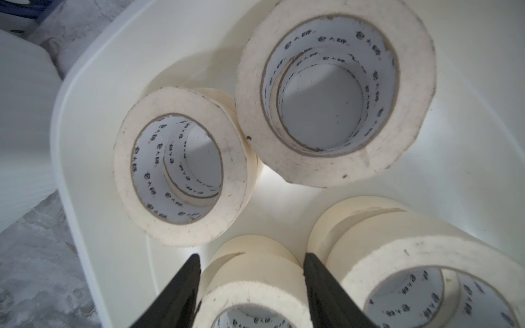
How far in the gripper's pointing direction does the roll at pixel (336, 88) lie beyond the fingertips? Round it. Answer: Still 13 centimetres.
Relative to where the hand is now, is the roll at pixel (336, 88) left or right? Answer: I'm going with right.
